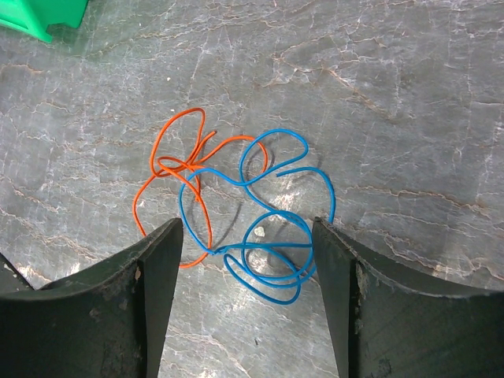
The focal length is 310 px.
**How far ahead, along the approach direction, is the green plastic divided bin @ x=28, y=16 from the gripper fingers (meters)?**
Close to 0.184 m.

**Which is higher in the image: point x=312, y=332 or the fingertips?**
In the image, the fingertips appear higher than point x=312, y=332.

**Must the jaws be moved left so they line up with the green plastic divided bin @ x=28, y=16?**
yes

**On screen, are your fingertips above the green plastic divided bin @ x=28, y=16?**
No.

